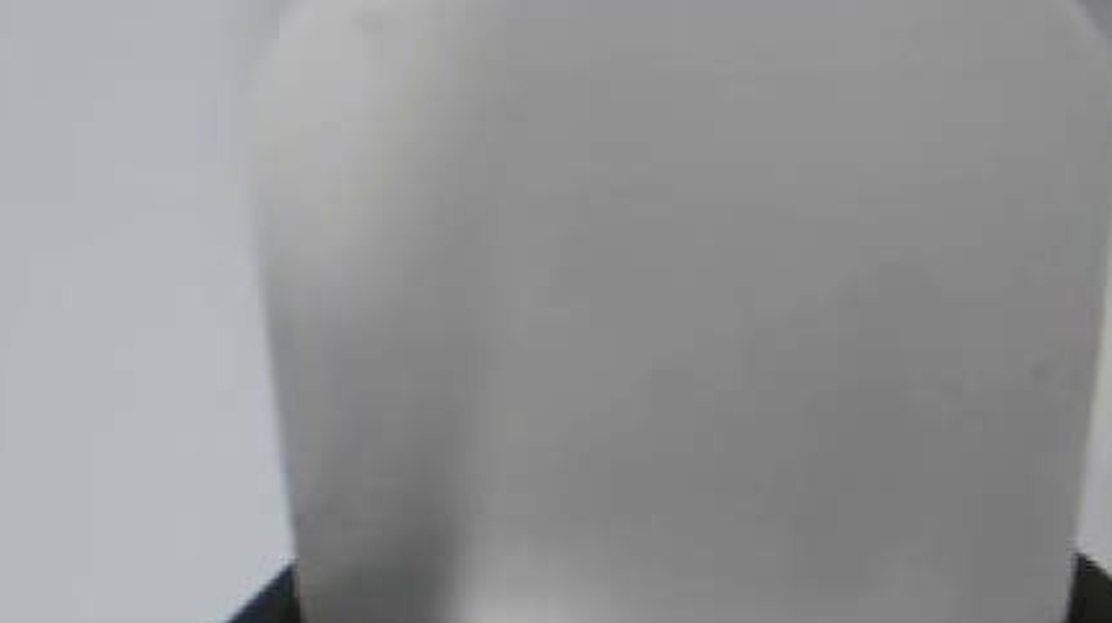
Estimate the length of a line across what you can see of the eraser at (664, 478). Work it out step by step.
True size: about 6.1 cm
Opposite edges: (288, 478), (1079, 478)
Apparent size = 1079 - 288 = 791 px
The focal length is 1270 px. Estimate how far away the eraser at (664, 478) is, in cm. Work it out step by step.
Depth = focal length * true size / apparent size = 1270 * 6.1 / 791 = 9.8 cm
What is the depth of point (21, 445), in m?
0.21
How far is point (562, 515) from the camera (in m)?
0.10
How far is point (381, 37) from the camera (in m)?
0.09
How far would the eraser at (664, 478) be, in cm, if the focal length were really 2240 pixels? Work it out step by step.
Depth = focal length * true size / apparent size = 2240 * 6.1 / 791 = 17.3 cm
